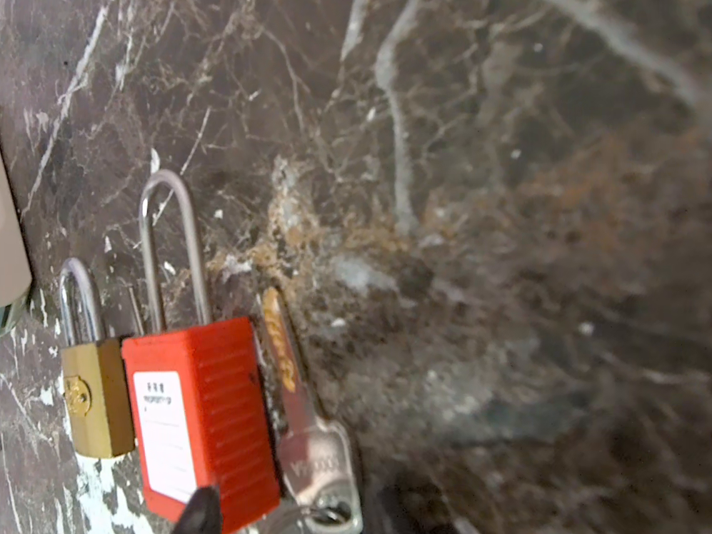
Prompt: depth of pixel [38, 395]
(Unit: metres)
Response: Pixel [38, 395] sits about 0.269 metres away.

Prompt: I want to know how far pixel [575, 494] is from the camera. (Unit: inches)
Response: That's 3.0 inches.

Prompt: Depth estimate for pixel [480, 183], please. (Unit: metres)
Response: I'd estimate 0.080 metres.

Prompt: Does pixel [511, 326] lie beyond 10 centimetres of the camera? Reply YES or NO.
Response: NO.

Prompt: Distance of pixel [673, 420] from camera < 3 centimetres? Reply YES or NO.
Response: NO.

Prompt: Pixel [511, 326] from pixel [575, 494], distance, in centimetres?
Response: About 2.4 centimetres, straight-line.

